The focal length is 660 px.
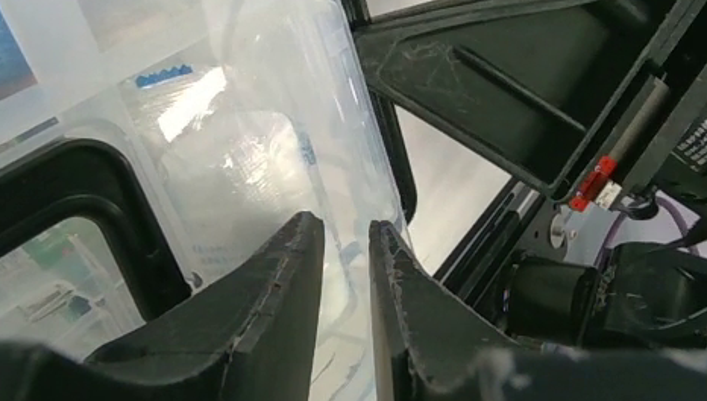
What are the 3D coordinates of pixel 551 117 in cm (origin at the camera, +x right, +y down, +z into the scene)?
(6.3, -2.6, 20.6)

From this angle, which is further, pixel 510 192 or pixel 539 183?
pixel 510 192

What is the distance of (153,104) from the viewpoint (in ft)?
0.393

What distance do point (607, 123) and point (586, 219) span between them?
0.417 meters

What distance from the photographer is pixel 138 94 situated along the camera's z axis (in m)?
0.117

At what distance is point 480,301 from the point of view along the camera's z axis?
474mm

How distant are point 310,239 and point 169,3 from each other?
0.052 meters

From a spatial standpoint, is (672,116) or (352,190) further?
(672,116)

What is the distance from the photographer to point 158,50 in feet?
0.391

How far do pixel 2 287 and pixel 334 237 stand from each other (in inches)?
3.12

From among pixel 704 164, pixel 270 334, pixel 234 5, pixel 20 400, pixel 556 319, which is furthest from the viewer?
pixel 556 319

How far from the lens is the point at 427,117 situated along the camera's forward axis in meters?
0.198

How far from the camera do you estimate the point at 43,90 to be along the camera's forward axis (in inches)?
4.08

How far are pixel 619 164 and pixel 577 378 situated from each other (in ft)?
0.622

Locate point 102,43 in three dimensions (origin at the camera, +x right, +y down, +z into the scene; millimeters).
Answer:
(-43, -27, 110)

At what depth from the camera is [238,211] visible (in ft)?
0.453

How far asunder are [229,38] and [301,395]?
0.070m

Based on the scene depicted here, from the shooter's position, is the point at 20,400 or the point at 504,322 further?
the point at 504,322

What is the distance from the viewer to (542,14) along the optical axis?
7.69 inches

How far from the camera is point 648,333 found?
0.413 meters

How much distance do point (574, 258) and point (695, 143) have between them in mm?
378

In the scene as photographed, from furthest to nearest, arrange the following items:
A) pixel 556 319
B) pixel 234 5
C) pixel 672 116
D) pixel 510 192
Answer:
pixel 510 192
pixel 556 319
pixel 672 116
pixel 234 5

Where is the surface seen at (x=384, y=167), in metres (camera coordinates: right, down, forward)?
(0.009, -0.009, 0.176)
